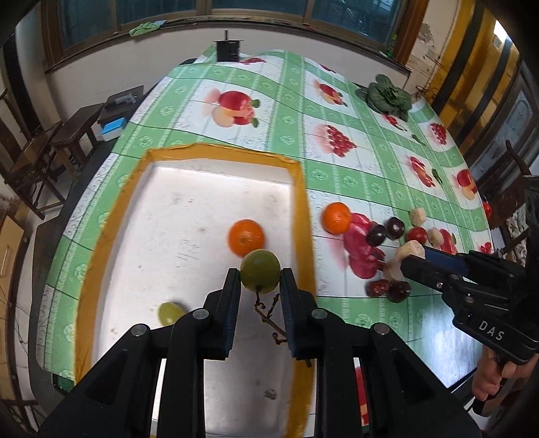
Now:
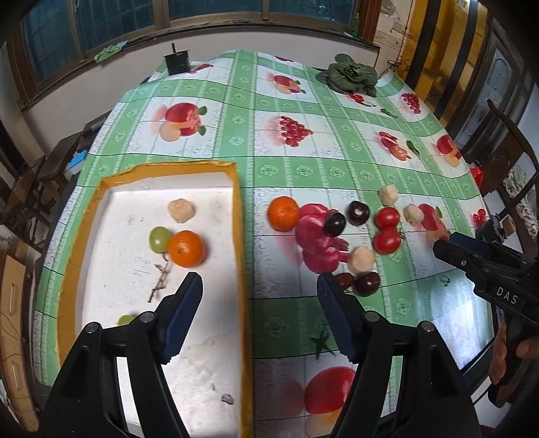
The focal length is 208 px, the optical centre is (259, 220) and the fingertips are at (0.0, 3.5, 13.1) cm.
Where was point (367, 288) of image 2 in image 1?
[400, 295]
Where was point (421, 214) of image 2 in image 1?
[442, 238]
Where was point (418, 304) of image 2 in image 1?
[432, 316]
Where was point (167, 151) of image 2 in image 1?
[219, 136]
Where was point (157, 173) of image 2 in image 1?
[215, 155]
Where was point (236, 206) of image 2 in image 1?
[299, 203]
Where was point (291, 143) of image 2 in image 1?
[338, 152]
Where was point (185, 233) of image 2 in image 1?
[248, 222]
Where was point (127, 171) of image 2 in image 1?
[182, 147]
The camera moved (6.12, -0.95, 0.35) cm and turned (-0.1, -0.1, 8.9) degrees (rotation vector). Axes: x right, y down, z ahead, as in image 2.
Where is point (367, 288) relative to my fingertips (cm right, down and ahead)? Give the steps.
Same point in image 1: (400, 295)
Lens distortion: too large to triangulate
Depth by eye ≈ 17.4 cm
Right of the camera ≈ 10.4 cm
Down from the camera ≈ 6.5 cm
From the fingertips = (right, down, depth) − fingertips = (10.4, 6.5, 17.4) − (0.0, 3.5, 13.1) = (10.4, 3.0, 4.3) cm
Is that point where the fingertips would close? no
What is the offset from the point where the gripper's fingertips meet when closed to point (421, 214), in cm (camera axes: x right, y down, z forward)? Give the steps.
Same point in image 1: (442, 238)
Lens distortion: too large to triangulate
Depth by eye ≈ 23.0 cm
Right of the camera ≈ 23.2 cm
Down from the camera ≈ -0.9 cm
From the fingertips = (right, down, depth) − fingertips = (23.2, -0.9, 23.0) − (0.0, 3.5, 13.1) = (23.2, -4.4, 9.9) cm
Is that point where the fingertips would close? no
